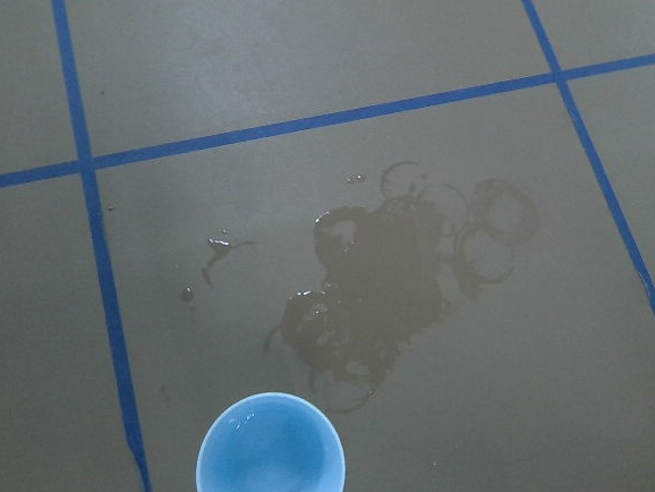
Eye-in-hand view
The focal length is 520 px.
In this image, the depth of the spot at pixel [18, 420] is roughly 336 mm.
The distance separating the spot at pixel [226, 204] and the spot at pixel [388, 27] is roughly 212 mm.
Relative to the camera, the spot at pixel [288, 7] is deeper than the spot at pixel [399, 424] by 84 mm.
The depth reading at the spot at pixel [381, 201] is 408 mm.
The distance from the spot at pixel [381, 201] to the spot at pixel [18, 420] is 291 mm.
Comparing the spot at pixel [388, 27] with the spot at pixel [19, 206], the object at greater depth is the spot at pixel [388, 27].
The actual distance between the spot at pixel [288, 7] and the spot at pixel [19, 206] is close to 266 mm.
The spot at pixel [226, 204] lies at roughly 392 mm from the camera.
